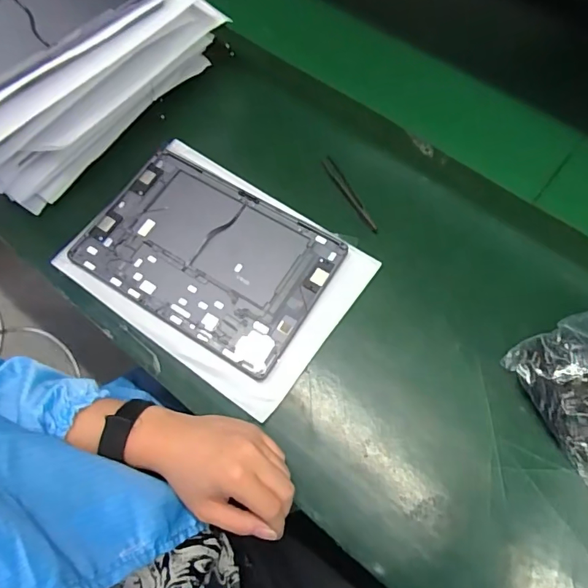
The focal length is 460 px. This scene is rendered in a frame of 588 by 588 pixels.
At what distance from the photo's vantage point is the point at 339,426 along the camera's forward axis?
1.388 ft

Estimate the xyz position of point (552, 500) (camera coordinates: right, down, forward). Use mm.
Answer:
(221, 177, 397)

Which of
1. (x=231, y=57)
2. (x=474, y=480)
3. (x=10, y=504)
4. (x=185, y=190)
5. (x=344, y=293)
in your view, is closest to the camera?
(x=10, y=504)

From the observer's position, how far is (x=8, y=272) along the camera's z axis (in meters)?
1.29

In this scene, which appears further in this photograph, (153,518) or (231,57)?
(231,57)

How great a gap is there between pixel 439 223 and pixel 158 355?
32.1cm

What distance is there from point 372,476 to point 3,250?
4.148ft

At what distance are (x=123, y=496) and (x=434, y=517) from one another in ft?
0.84

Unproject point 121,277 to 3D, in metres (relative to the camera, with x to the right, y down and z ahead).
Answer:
(-0.183, -0.017, 0.491)

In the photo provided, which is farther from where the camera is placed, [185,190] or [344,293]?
[185,190]

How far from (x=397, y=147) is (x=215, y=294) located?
271 mm

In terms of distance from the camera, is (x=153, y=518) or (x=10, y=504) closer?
(x=10, y=504)

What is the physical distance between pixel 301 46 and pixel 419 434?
20.75 inches

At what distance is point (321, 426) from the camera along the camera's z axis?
423 mm

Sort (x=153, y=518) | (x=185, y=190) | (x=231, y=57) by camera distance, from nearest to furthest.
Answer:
(x=153, y=518) → (x=185, y=190) → (x=231, y=57)

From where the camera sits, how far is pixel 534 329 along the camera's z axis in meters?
0.44

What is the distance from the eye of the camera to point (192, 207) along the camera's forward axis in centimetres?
52.0

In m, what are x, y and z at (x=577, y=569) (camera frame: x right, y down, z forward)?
(0.232, 0.226, 0.380)

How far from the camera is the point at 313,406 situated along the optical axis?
1.412 feet

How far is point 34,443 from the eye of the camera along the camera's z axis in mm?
316

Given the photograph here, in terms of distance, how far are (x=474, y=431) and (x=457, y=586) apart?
4.93 inches

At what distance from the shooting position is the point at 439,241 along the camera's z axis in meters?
0.49

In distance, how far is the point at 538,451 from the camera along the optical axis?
410 mm
